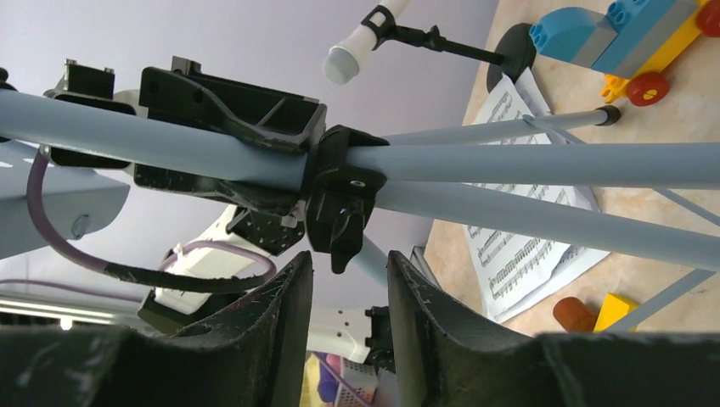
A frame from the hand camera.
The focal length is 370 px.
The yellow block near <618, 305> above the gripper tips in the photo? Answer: no
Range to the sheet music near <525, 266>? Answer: about 44.0 centimetres
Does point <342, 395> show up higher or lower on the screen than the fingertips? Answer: lower
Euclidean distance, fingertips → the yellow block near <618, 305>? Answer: about 27.2 centimetres
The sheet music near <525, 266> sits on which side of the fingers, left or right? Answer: right
